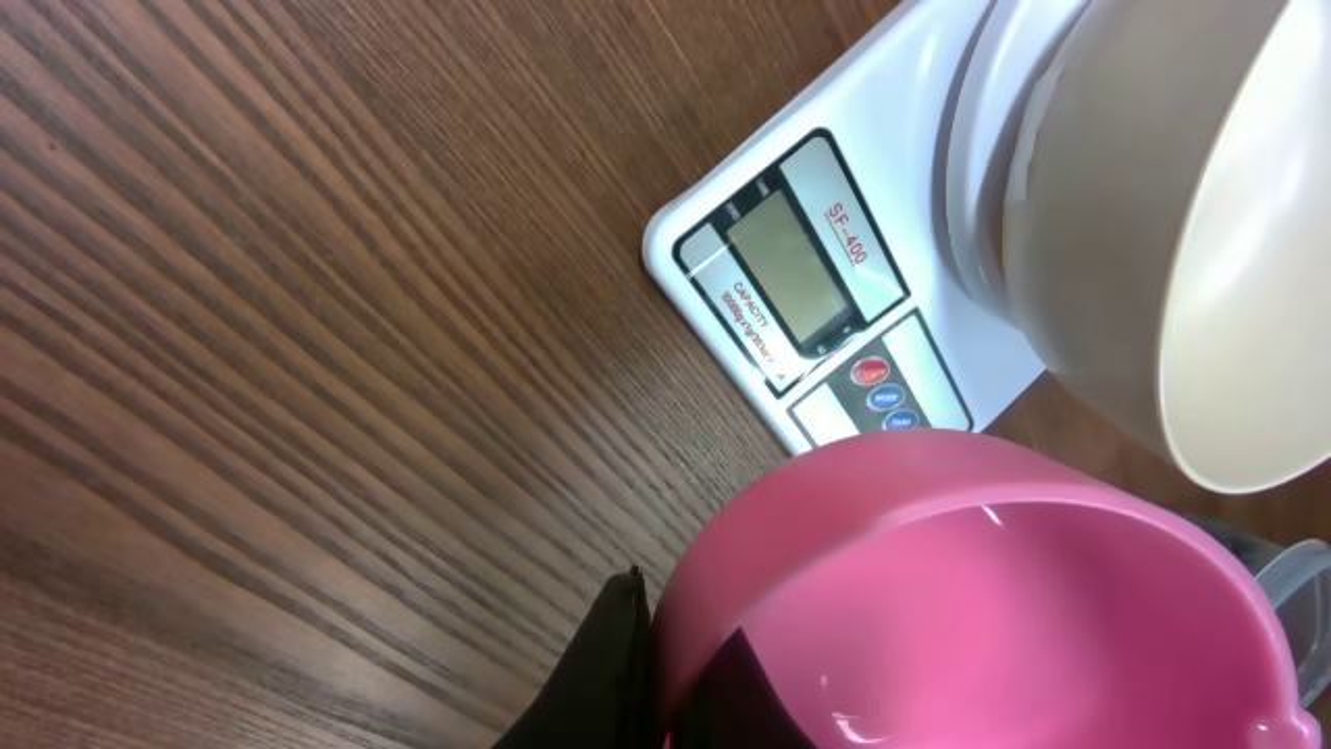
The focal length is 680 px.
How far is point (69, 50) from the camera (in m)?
0.137
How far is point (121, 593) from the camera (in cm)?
18.2
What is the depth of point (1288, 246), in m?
0.229
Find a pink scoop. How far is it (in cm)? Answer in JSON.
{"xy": [978, 604], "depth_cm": 9.5}
